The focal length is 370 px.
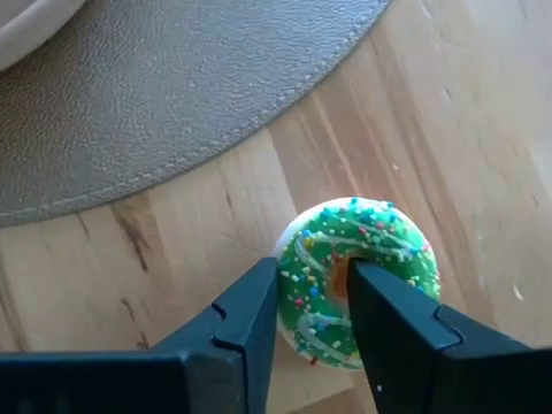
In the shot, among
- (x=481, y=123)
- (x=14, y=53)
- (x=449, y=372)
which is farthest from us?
(x=481, y=123)

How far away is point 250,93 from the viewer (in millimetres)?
124

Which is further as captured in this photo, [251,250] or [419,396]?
[251,250]

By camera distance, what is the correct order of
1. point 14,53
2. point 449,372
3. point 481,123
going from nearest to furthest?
point 449,372
point 14,53
point 481,123

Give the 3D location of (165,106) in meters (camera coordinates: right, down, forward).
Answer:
(-0.036, -0.033, 0.122)

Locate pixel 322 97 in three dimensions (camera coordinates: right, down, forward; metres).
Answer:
(0.016, -0.037, 0.126)

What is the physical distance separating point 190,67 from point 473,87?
98 millimetres

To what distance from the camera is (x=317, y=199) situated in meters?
0.12

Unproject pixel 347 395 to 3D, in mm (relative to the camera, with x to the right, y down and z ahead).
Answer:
(22, 57, 112)

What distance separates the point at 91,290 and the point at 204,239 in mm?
37

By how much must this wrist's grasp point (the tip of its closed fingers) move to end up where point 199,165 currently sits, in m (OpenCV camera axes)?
(-0.037, -0.033, 0.011)

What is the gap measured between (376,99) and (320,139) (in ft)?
0.08

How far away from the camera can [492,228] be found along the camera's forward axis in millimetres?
122

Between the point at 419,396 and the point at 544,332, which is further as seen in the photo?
the point at 544,332

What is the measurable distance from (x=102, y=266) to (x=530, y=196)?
141mm

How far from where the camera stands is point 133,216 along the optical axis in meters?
0.12

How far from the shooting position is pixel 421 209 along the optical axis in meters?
0.12

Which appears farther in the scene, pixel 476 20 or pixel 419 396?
pixel 476 20

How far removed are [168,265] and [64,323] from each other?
0.03 metres

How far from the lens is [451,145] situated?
0.13 metres

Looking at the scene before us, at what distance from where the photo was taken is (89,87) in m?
0.12

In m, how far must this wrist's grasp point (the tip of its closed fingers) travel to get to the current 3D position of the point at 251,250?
0.02

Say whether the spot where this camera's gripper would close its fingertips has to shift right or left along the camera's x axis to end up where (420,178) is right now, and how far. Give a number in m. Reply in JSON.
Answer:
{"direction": "right", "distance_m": 0.036}

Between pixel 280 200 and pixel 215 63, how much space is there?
0.167ft

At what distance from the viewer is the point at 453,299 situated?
117 mm

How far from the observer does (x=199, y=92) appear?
4.85 inches

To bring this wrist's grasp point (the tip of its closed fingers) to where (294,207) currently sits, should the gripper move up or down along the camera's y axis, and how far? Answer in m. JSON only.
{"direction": "up", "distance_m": 0.019}
